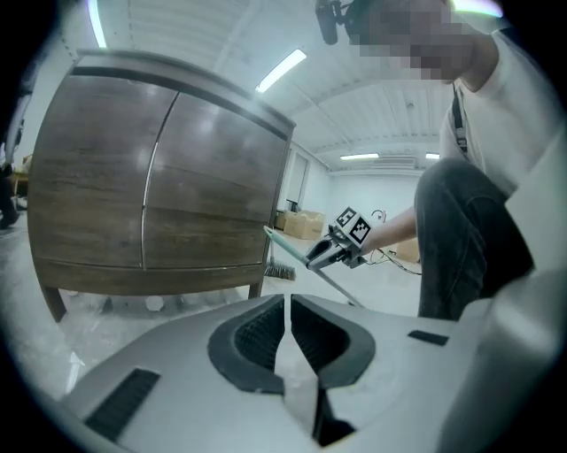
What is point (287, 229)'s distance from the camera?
3072 millimetres

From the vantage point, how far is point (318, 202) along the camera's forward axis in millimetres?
5056

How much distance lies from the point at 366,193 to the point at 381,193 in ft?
1.75

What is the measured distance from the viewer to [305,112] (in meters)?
2.41

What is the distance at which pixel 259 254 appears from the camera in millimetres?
470

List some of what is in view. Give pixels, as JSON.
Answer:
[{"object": "handle", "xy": [285, 243]}]

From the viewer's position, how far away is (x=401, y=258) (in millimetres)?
2815

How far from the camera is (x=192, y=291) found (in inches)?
12.81

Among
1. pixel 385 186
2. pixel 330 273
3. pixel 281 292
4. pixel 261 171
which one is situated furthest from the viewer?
pixel 385 186

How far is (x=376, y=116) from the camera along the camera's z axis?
201.0 cm

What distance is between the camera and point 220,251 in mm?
372

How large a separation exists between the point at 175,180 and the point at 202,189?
71mm

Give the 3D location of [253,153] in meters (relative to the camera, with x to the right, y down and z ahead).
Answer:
(-0.098, -0.230, 0.376)

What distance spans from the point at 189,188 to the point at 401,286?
1718 millimetres

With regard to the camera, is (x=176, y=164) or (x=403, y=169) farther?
(x=403, y=169)

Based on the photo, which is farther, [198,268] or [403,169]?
[403,169]

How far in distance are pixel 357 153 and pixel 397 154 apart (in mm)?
1202

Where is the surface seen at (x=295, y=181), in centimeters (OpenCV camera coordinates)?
(33.0, -157.1, 441.5)
